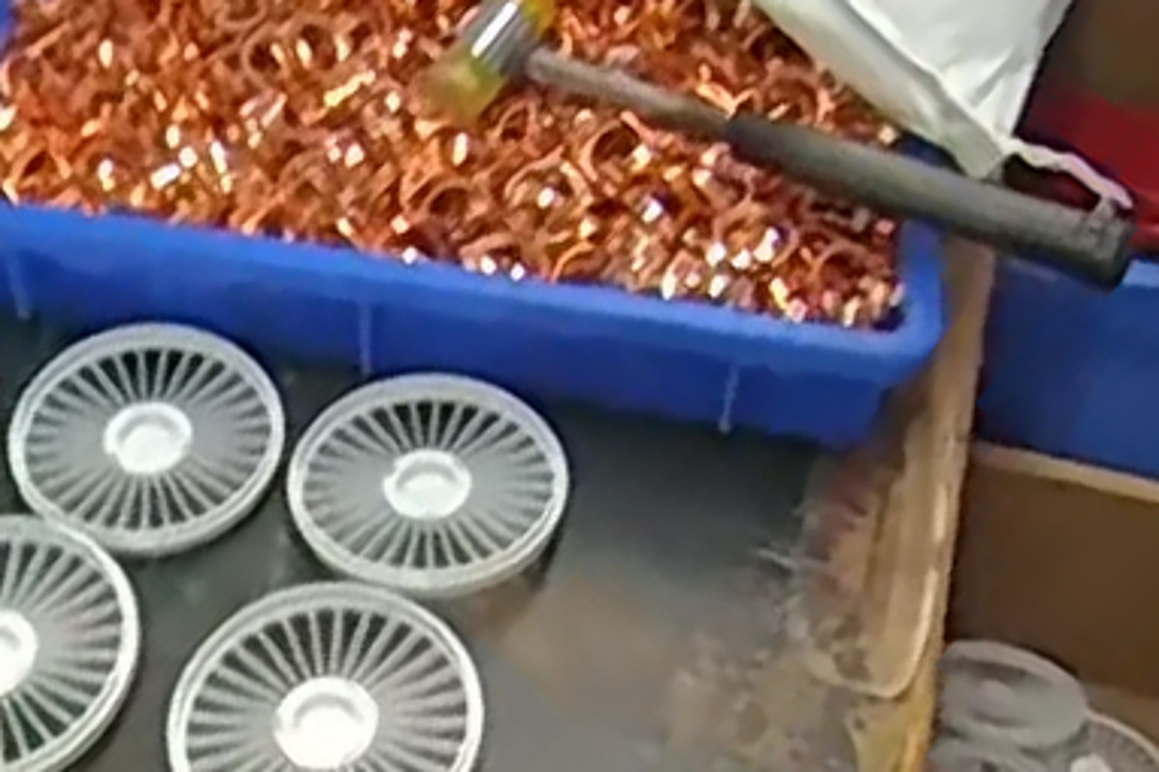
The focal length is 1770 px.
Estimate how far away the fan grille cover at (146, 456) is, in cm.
59.0
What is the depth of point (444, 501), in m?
0.566
